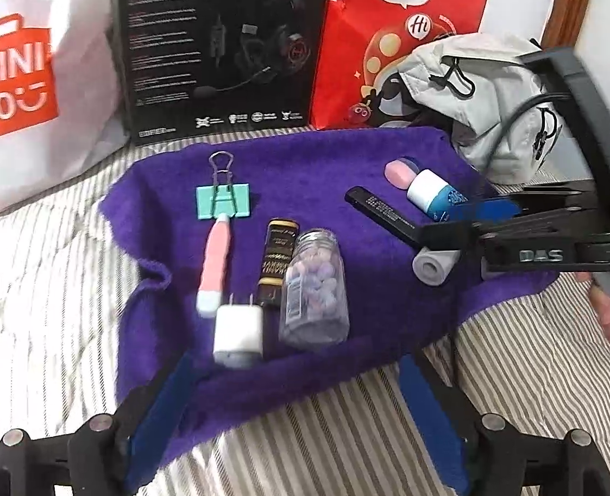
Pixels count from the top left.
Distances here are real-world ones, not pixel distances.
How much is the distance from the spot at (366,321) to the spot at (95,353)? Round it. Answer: 0.18 metres
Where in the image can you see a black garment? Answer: I can't spot any black garment.
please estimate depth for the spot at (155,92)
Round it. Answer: 0.29 metres
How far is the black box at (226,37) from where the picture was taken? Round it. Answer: 0.28 metres
